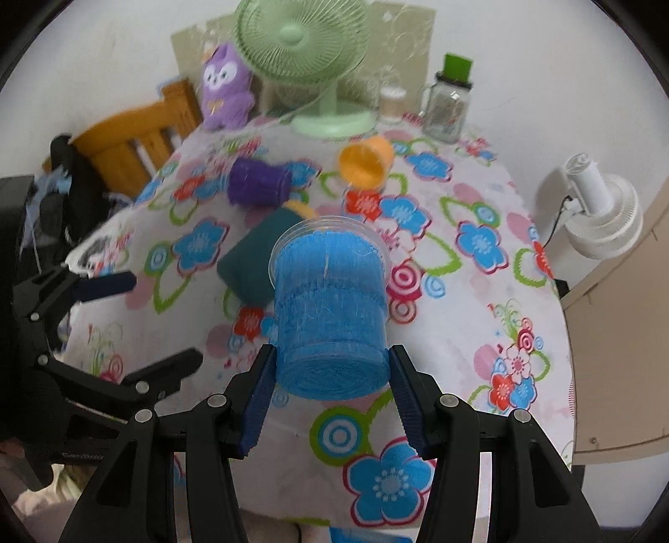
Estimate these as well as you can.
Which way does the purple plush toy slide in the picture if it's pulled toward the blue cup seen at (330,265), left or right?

Right

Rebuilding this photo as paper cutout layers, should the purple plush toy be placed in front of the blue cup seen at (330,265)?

No

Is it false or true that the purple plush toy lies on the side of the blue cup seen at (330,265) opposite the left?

False

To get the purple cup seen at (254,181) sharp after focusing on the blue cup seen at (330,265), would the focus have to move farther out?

Yes

